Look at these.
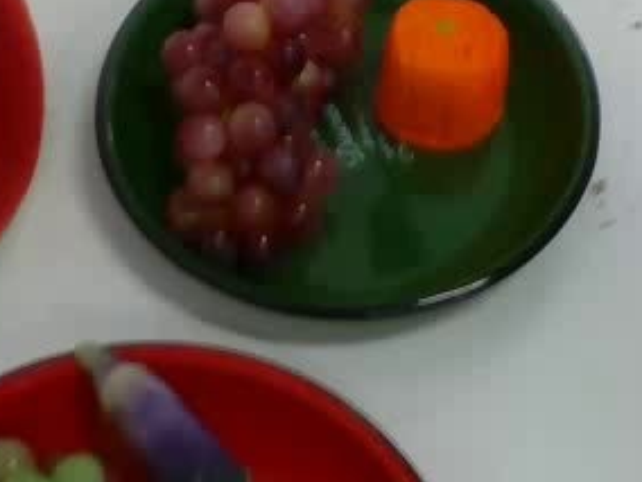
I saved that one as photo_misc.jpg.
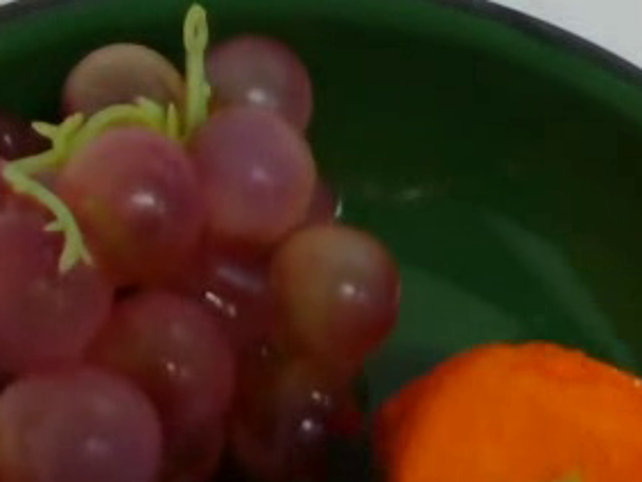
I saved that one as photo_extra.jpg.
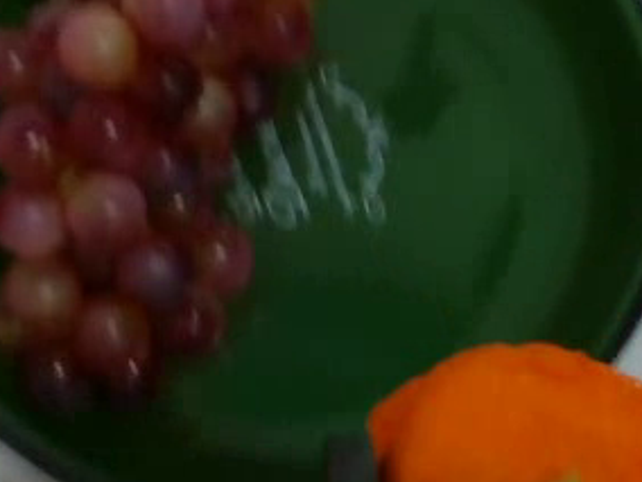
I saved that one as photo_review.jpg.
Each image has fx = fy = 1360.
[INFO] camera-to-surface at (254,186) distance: 0.406 metres
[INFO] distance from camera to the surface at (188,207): 0.369 metres
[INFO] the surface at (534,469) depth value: 0.174 metres
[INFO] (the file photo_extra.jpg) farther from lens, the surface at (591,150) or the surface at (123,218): the surface at (591,150)
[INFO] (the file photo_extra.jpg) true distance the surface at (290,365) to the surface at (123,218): 0.036 metres
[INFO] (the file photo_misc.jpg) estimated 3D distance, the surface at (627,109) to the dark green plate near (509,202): 0.082 metres
